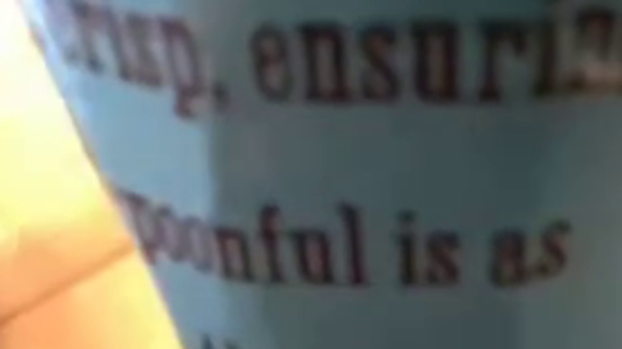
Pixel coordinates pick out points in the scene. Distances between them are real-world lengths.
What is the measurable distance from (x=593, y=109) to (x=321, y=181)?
0.016 metres

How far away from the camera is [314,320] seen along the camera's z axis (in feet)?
0.161

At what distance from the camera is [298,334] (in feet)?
0.164

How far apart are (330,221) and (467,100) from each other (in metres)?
0.011

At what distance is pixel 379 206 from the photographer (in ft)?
0.147

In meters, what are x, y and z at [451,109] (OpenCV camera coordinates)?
(0.008, -0.004, 0.042)

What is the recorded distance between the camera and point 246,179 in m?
0.045

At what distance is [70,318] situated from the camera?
311 millimetres

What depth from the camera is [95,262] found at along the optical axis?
31.0 cm

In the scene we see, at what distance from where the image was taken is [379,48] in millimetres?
40

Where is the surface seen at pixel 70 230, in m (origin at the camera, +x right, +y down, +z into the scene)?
(-0.103, 0.024, 0.313)

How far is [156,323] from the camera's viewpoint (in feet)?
0.994

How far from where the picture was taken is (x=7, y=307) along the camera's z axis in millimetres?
317

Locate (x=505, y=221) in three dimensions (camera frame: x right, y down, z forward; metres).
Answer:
(0.012, 0.003, 0.045)
